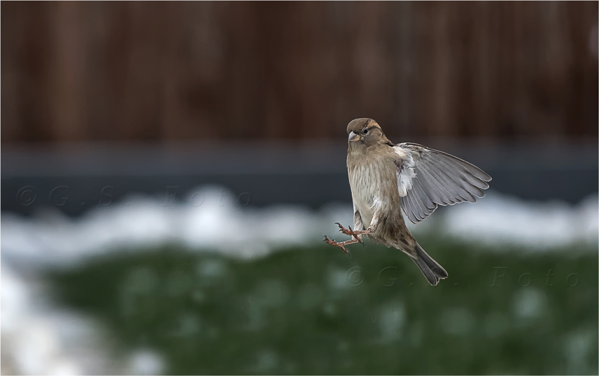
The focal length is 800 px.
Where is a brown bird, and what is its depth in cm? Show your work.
Location: (402, 190)
Edge pixels: (347, 151), (446, 272)
Size in the image = sqrt((446 - 347)^2 + (272 - 151)^2) = 156 px
Actual size: about 12.4 cm
Distance = focal length * actual size / size in the image = 800 * 12.4 / 156 = 63.6 cm
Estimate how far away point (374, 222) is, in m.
0.61
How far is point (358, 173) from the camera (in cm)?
61.7
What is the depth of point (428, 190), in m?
0.63
